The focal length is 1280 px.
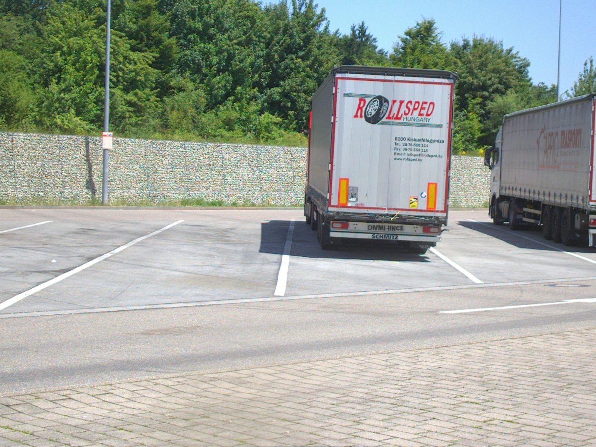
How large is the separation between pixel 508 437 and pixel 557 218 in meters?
30.9

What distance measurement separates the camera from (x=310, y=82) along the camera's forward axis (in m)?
59.5

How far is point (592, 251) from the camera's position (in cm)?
3250

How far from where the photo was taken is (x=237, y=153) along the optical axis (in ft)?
175

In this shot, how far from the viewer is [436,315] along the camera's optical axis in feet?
52.8

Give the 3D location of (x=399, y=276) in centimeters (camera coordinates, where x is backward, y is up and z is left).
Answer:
(-2304, -95, -183)

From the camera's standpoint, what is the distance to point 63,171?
47265 millimetres

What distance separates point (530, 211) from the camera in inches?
1669

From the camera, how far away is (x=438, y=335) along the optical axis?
13.5 metres

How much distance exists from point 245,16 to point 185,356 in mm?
48541

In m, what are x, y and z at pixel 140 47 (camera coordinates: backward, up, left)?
(-53.58, 7.32, 6.61)

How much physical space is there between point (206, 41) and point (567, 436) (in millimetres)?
50584

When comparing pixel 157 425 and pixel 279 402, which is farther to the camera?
pixel 279 402

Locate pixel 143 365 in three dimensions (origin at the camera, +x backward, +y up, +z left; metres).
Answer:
(-10.81, -1.19, 1.30)

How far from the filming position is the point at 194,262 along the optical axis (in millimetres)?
24296

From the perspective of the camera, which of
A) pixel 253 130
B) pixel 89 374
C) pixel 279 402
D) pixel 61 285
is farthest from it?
pixel 253 130

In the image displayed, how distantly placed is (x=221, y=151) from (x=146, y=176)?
13.5ft

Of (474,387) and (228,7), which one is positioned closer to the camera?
(474,387)

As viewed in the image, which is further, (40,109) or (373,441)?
(40,109)

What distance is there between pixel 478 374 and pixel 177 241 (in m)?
19.9

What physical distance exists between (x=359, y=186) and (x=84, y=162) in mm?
23348

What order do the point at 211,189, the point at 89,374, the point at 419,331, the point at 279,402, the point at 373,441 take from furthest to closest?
the point at 211,189
the point at 419,331
the point at 89,374
the point at 279,402
the point at 373,441

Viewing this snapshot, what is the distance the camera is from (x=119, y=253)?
25.4m
